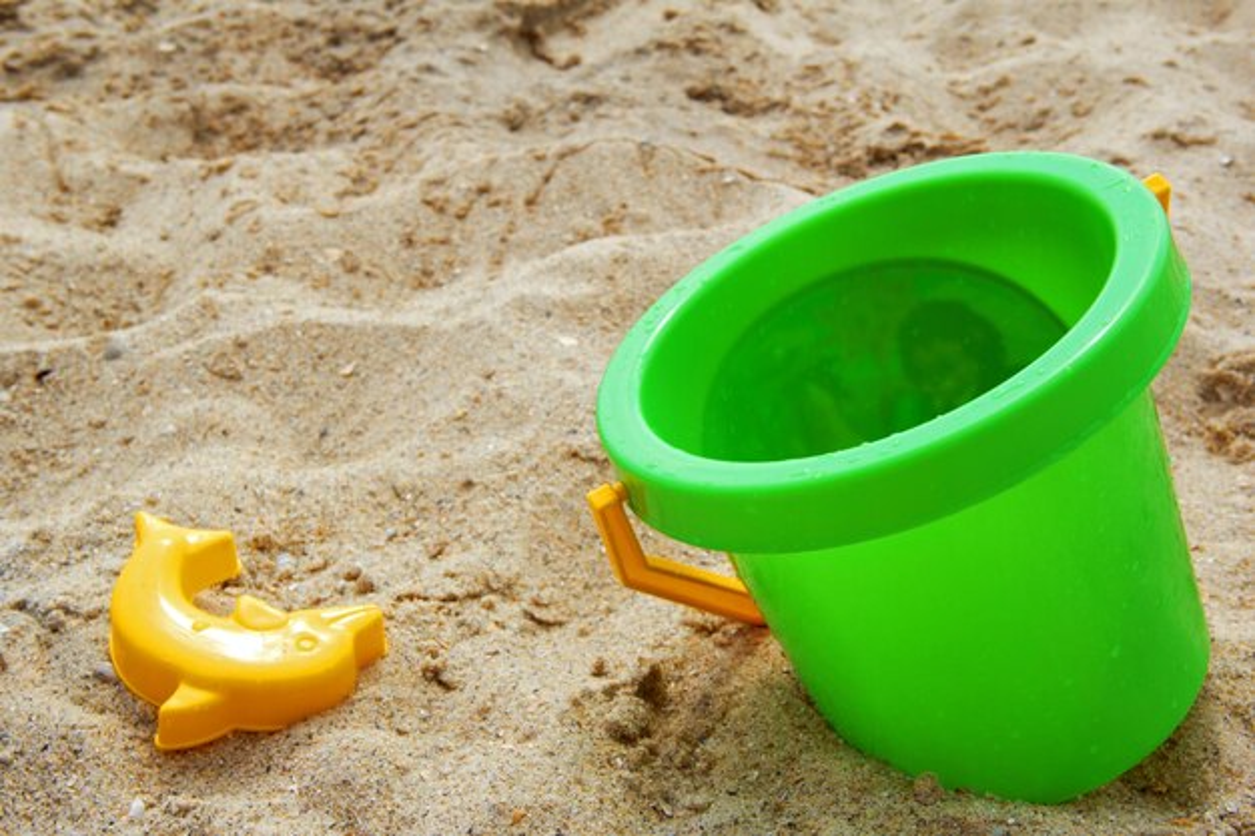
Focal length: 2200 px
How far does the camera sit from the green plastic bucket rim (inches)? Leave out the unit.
22.4

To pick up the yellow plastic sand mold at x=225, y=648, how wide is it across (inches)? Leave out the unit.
3.2

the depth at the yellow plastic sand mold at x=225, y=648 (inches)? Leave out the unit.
27.9

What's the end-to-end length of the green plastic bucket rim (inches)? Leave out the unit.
6.2

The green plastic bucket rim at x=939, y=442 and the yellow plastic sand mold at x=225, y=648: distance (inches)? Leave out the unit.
10.3

